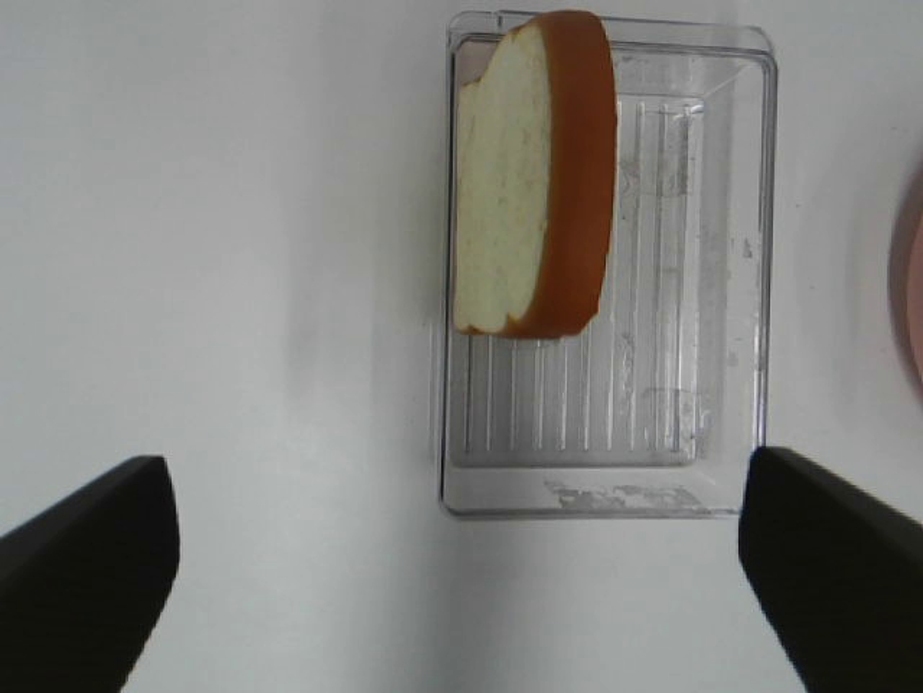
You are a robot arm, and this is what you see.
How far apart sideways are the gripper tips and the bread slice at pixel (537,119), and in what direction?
2.4cm to the right
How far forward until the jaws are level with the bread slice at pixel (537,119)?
10.7cm
